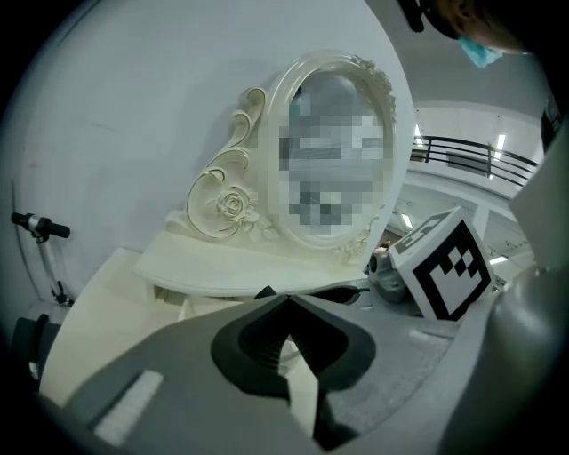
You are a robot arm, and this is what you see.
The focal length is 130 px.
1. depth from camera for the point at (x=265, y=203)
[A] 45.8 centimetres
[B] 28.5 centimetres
B
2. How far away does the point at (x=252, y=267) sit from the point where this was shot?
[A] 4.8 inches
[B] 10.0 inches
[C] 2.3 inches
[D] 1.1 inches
B
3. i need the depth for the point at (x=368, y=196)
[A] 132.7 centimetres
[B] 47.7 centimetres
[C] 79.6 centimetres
B
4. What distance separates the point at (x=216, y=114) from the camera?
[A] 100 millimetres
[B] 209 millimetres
B
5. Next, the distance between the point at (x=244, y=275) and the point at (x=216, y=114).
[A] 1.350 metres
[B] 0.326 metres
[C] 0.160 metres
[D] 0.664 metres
B
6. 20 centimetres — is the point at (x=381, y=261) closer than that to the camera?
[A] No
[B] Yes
B
